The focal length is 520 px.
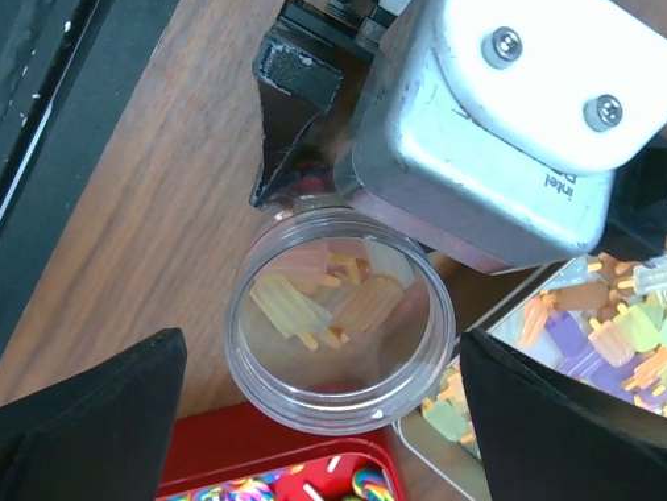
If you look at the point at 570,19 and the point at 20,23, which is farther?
the point at 20,23

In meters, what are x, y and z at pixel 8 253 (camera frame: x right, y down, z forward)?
(-0.177, 0.002, 0.277)

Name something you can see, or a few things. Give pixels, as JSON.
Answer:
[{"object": "candies", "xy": [372, 306]}]

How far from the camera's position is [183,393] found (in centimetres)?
28.4

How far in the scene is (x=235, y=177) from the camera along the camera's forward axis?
0.819 feet

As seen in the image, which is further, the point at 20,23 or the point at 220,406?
the point at 220,406

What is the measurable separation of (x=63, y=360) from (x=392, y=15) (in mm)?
249

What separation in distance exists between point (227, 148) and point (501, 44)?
186mm

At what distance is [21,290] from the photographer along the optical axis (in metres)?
0.28

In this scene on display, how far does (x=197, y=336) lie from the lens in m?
0.27

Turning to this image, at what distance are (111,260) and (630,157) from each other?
0.787ft

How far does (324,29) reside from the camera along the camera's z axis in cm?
16.6

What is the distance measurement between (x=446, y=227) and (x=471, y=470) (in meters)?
0.23

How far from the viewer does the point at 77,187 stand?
26.5 centimetres

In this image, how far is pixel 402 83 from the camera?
0.07 metres

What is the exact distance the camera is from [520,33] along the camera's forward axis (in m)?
0.08

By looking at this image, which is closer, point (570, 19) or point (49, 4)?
point (570, 19)

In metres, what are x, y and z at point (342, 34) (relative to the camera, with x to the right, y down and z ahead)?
(0.003, -0.068, 0.166)
